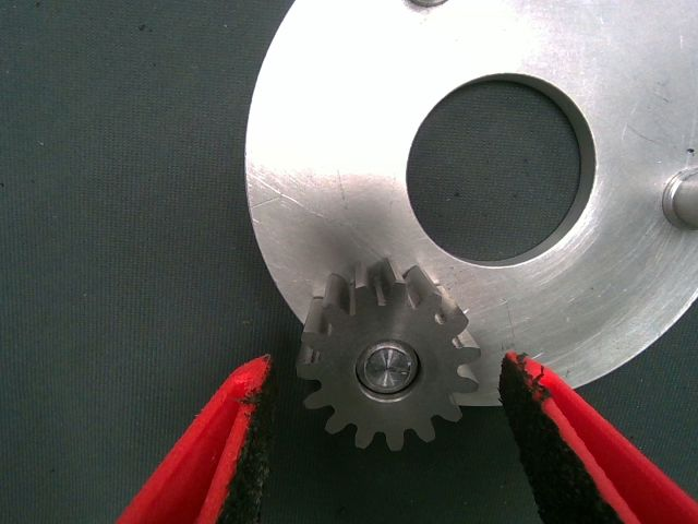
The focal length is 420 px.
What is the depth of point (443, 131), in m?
0.115
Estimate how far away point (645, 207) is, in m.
0.113
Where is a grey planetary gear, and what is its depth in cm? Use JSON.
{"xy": [386, 365], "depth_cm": 9.4}
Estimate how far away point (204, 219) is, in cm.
12.0
